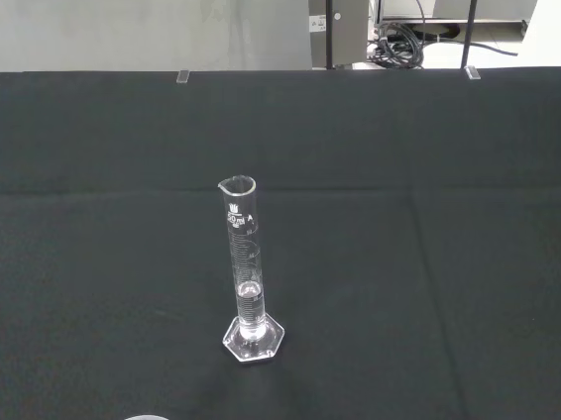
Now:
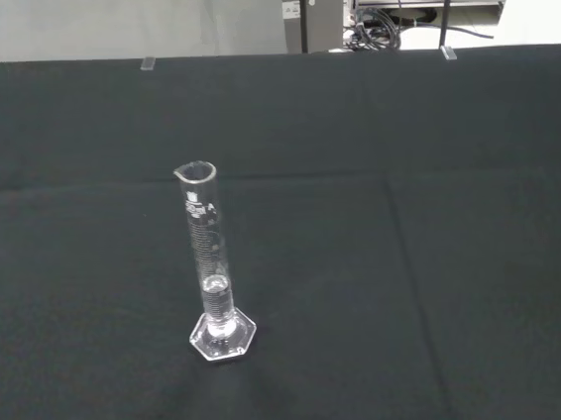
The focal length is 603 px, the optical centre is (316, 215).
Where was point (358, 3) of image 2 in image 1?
[382, 17]
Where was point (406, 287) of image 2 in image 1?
[427, 299]
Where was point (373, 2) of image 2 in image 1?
[397, 17]
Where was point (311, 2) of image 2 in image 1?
[337, 16]
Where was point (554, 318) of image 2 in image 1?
out of view
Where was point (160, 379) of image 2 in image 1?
[195, 377]
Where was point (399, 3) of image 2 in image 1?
[423, 18]
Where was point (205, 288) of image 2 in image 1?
[240, 293]
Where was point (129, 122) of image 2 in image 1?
[166, 133]
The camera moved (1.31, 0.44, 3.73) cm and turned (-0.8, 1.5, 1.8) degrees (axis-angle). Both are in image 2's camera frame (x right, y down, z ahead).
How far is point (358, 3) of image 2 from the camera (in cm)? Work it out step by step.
Match in image 1: (382, 17)
Lens distortion: small
Without the rotation = (382, 17) rotated by (0.8, -1.5, -1.8) degrees = (360, 6)
Disparity in y = 6 - 3 = 3 px, too small to triangulate
Depth by eye ~ 258.7 cm
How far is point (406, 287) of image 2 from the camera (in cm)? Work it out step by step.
Match in image 1: (427, 299)
Lens distortion: small
Without the rotation = (427, 299) rotated by (0.8, -1.5, -1.8) degrees = (413, 287)
Disparity in x = 413 - 406 = 7 px, too small to triangulate
Depth by eye ~ 62.7 cm
